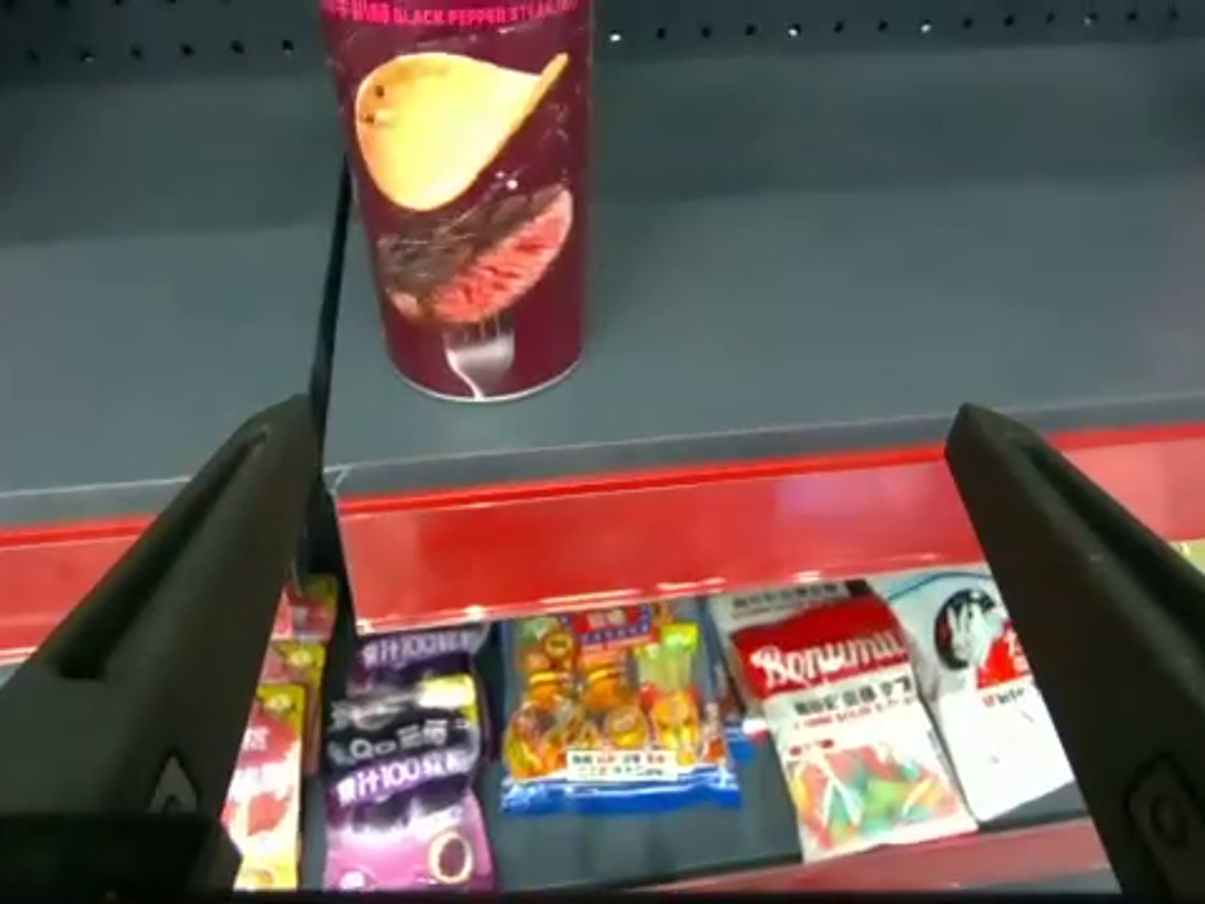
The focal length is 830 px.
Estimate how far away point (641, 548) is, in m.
0.24
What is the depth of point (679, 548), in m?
0.24
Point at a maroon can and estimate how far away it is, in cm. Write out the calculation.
Pixel: (458, 204)
Opposite edges: (360, 200), (588, 200)
Size in pixels = 588 - 360 = 228 px
Real size ≈ 6.0 cm
Depth = focal length × real size / size in pixels = 830 × 6.0 / 228 = 21.8 cm
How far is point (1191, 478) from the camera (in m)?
0.26
